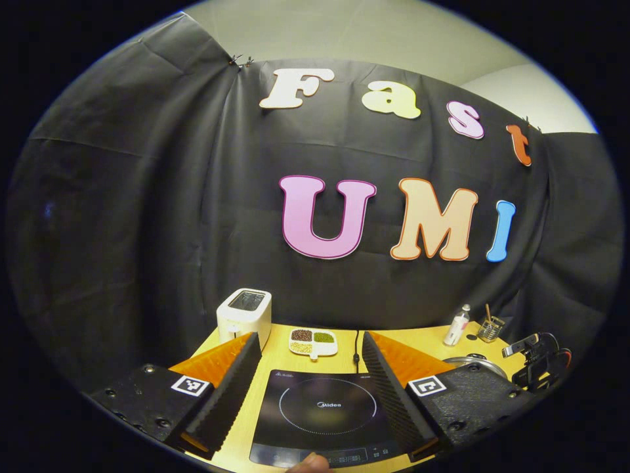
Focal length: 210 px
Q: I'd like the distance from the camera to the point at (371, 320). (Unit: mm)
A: 733 mm.
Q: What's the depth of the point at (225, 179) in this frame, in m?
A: 0.690 m.
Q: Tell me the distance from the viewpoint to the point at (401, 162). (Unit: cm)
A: 63.7 cm.
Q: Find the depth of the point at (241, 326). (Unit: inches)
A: 17.6 in.
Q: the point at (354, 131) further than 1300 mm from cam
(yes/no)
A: No.
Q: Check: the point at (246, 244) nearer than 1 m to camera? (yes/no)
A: Yes.
